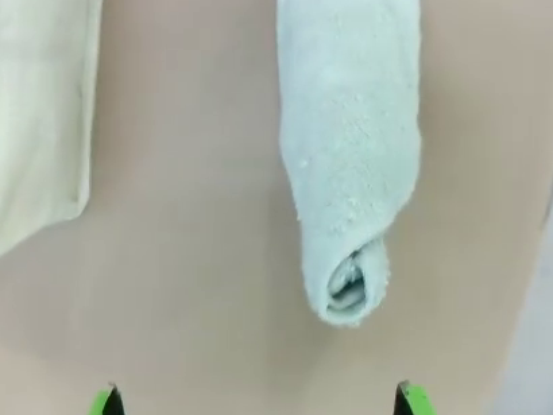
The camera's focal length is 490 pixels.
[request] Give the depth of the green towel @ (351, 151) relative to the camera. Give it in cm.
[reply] 17.7cm
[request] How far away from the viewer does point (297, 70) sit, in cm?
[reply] 22.9cm
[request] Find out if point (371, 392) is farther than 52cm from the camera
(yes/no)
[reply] No
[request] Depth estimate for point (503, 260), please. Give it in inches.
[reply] 13.9in
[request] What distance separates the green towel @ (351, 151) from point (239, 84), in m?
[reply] 0.191m
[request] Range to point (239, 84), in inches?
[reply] 13.6in
